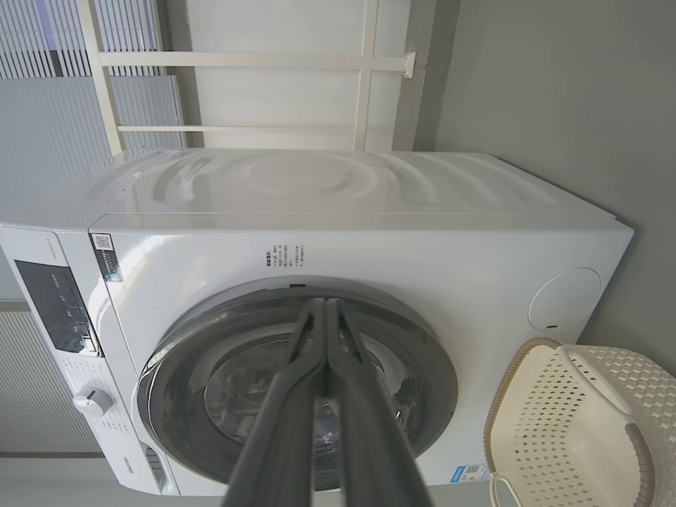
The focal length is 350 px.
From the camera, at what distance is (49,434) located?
1.682 m

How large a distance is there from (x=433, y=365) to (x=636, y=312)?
0.270m

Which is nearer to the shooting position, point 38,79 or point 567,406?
point 567,406

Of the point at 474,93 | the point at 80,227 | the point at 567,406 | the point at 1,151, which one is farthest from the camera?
the point at 1,151

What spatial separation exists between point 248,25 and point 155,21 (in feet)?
0.884

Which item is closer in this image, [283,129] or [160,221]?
[160,221]

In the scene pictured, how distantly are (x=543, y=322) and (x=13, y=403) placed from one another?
2278 mm

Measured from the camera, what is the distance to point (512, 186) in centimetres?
56.7

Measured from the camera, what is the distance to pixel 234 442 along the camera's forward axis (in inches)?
22.24

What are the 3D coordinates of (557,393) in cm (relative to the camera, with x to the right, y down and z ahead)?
(32.1, 20.5, 51.6)

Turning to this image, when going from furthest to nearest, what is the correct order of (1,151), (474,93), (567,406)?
1. (1,151)
2. (474,93)
3. (567,406)

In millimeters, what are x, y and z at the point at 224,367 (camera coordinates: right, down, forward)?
(-158, 159, 472)

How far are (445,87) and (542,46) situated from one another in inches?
16.18

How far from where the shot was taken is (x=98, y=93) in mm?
949

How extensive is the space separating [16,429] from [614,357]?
2.500 metres

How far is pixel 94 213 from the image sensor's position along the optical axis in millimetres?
410

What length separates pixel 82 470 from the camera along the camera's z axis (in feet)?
5.728

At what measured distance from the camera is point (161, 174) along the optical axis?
21.50 inches

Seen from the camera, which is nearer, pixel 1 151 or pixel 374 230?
pixel 374 230

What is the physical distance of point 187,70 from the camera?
103.7 centimetres

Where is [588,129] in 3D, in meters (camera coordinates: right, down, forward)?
(0.377, -0.187, 0.530)

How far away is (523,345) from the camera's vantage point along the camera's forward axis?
1.591 ft

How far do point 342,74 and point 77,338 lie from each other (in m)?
1.010
